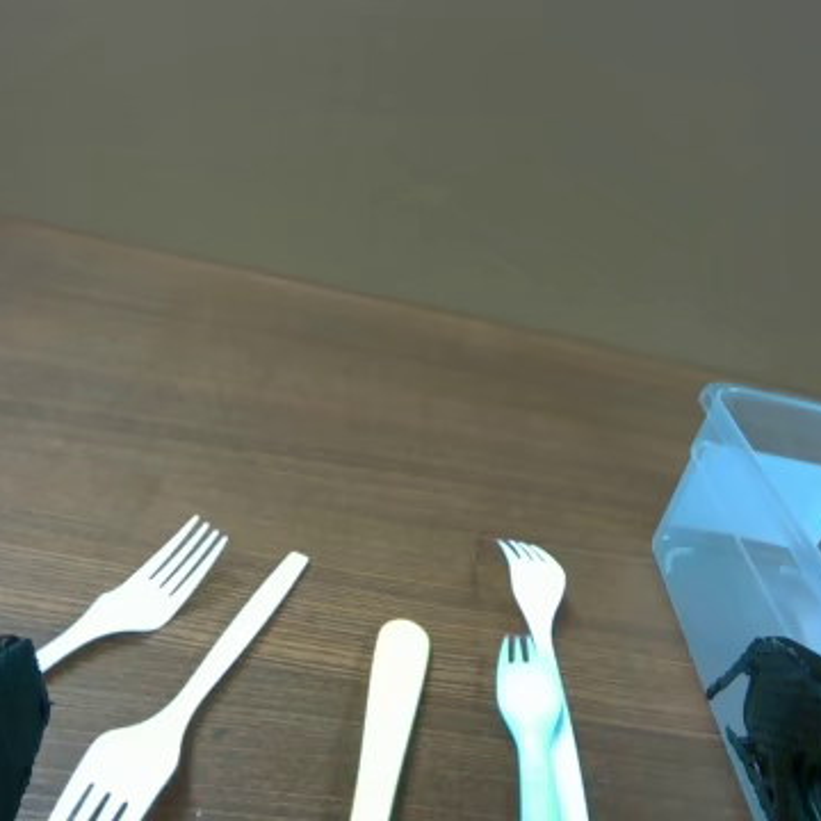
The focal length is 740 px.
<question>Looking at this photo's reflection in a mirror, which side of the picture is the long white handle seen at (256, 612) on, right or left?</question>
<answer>Right</answer>
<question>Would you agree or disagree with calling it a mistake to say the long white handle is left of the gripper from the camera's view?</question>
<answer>Disagree</answer>
